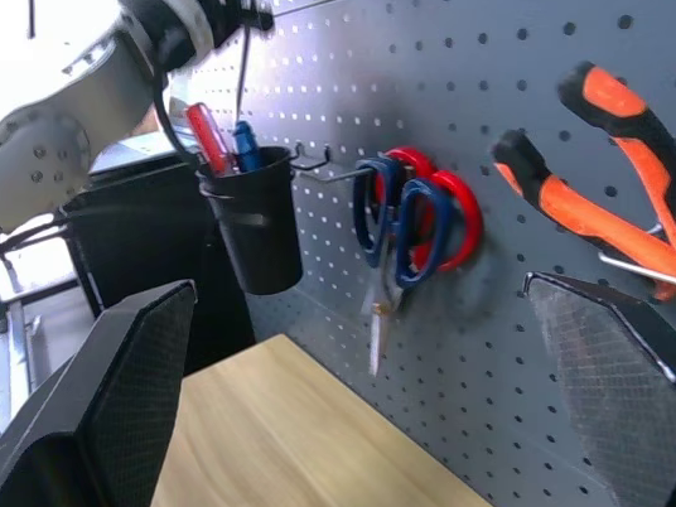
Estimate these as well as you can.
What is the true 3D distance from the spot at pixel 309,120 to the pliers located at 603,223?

28.4 cm

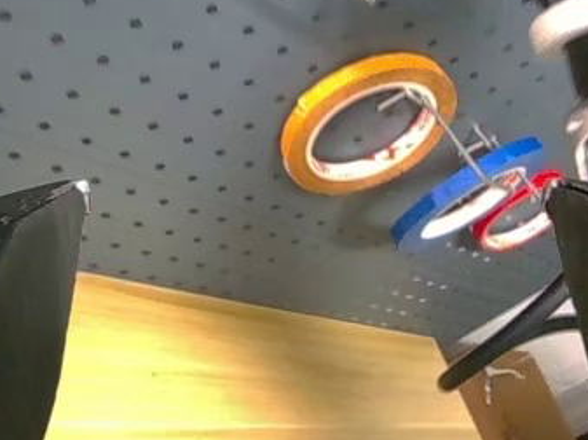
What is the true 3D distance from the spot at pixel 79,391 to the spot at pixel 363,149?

21.0 cm

